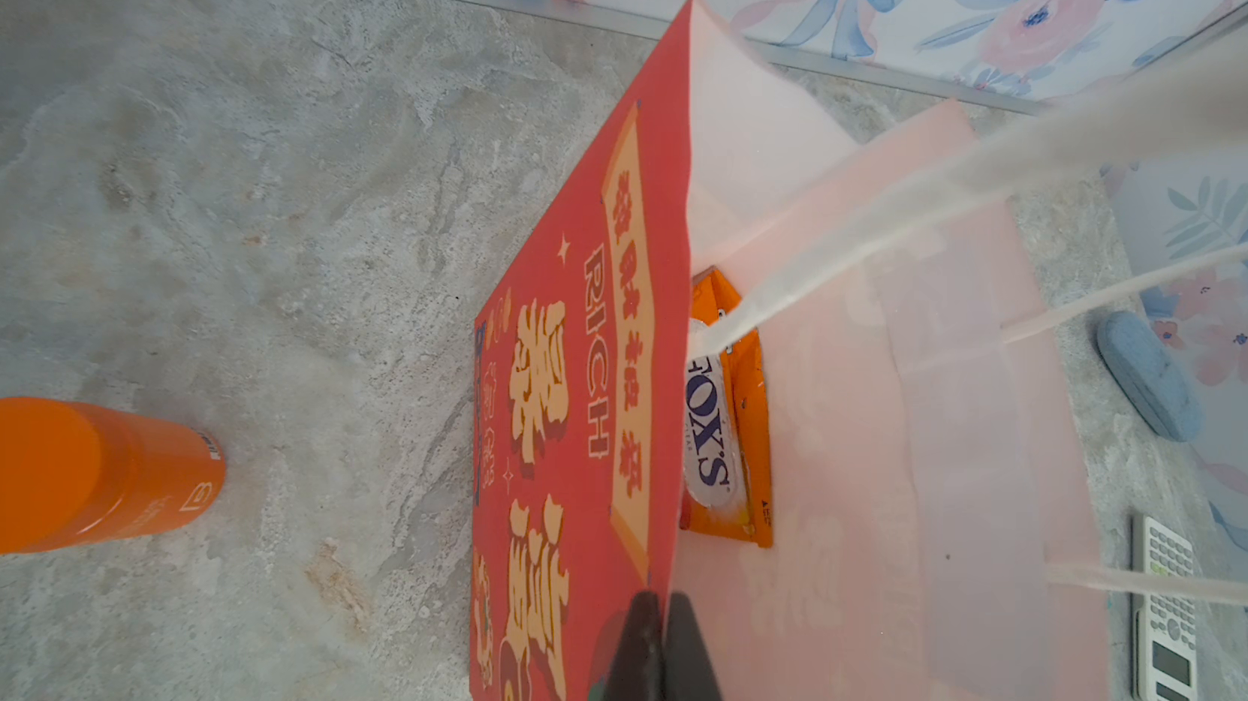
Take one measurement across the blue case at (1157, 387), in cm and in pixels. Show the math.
Real span ≈ 17.7 cm
Endpoints: (1107, 312), (1192, 440)
Span in the image = √((1192 - 1107)² + (440 - 312)²) = 154 px
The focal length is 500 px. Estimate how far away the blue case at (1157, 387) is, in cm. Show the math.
Distance from the camera = focal length · real span / span in the image = 500 · 17.7 / 154 = 57.5 cm
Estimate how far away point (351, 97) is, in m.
0.355
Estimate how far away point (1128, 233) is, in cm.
72.3
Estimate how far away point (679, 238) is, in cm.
9.9
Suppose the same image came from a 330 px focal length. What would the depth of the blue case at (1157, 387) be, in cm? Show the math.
Distance from the camera = focal length · real span / span in the image = 330 · 17.7 / 154 = 37.9 cm
